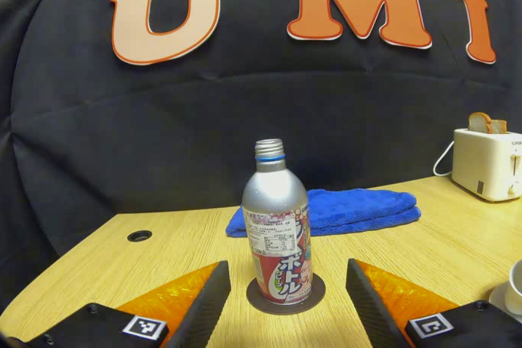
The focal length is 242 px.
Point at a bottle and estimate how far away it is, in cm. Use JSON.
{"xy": [276, 228], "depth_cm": 19.8}
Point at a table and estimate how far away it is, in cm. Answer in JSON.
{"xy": [159, 244], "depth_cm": 38.3}
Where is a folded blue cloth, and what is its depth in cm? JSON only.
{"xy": [361, 209], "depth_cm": 40.1}
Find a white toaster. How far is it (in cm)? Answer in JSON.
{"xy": [489, 165], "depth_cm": 36.7}
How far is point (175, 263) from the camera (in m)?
0.33
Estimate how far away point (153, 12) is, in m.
0.38
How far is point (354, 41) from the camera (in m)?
0.45
